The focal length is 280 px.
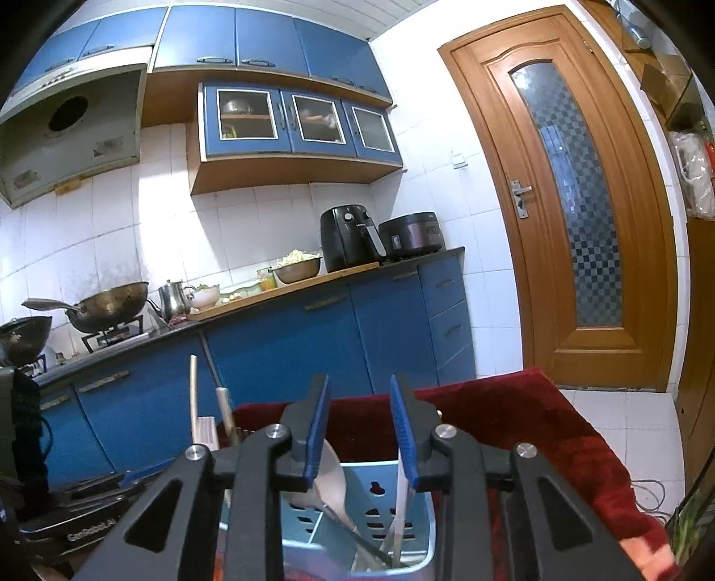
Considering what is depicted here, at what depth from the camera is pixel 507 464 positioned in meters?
0.066

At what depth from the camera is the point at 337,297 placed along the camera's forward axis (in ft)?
2.747

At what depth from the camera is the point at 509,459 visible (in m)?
0.067

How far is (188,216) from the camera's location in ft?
3.154

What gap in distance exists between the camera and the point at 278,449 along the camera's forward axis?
0.073 m

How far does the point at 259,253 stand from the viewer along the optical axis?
1180 mm

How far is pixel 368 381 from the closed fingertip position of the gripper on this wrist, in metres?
0.813

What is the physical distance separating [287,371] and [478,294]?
1.070 metres

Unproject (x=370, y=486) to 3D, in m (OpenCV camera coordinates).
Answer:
(0.007, 0.114, 0.151)

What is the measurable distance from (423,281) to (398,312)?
0.680ft

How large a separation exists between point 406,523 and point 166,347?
60.2 cm

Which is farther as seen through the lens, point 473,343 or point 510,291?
point 473,343

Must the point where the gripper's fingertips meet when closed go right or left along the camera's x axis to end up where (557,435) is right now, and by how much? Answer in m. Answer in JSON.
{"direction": "right", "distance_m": 0.211}

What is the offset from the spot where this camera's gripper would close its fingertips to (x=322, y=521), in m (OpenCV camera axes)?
(-0.024, 0.096, 0.003)

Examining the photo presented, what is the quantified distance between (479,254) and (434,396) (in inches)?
43.36

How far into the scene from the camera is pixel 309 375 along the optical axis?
0.766 m

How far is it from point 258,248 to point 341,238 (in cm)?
38.9

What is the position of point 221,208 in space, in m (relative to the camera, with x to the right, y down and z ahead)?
(-0.615, -0.455, 1.058)

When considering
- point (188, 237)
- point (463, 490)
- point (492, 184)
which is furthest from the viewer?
point (492, 184)

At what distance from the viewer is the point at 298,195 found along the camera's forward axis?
51.68 inches

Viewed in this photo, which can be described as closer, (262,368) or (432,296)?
(262,368)

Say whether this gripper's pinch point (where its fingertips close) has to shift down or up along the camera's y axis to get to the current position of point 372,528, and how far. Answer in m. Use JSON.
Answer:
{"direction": "down", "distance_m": 0.131}

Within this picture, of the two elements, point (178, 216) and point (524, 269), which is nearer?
point (178, 216)

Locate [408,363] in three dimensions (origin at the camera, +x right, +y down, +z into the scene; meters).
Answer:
(0.197, 0.209, 1.055)

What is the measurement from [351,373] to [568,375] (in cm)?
108.8

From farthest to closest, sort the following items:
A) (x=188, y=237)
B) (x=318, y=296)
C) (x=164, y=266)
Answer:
1. (x=188, y=237)
2. (x=164, y=266)
3. (x=318, y=296)

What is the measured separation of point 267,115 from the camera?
0.873 meters
